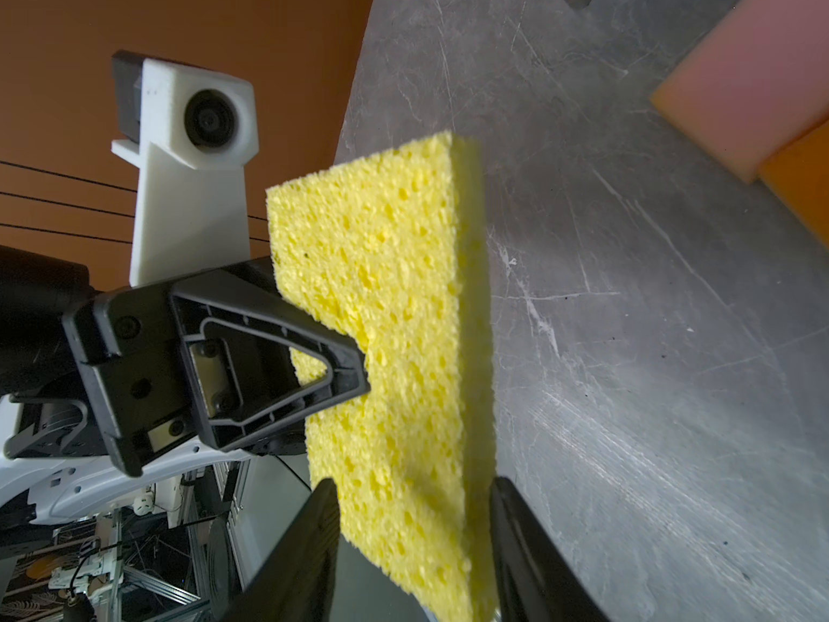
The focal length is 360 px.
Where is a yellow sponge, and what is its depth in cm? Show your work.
Pixel: (377, 225)
Opposite edges: (371, 156), (408, 591)
Size in pixels = √((408 - 371)² + (591 - 156)²) = 437 px
True size ≈ 12.0 cm
Distance from the camera = focal length · true size / size in pixels = 360 · 12.0 / 437 = 9.9 cm
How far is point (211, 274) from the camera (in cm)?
14.0
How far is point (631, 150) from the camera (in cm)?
25.6
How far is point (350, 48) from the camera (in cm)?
61.1
